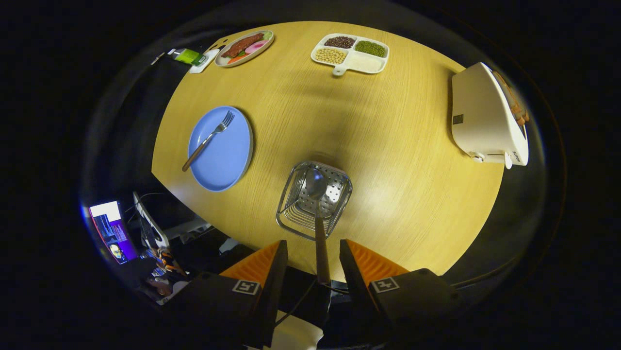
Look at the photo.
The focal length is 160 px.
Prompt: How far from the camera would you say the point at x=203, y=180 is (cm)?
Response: Approx. 33.0 centimetres.

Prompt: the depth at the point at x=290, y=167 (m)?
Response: Approx. 0.299 metres.

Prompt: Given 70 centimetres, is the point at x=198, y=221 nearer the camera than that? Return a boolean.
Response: False

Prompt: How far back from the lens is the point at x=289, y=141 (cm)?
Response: Approx. 28.9 centimetres.

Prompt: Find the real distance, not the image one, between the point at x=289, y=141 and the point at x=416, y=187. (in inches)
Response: Approx. 10.3 inches.

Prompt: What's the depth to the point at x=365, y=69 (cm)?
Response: Approx. 22.3 centimetres.

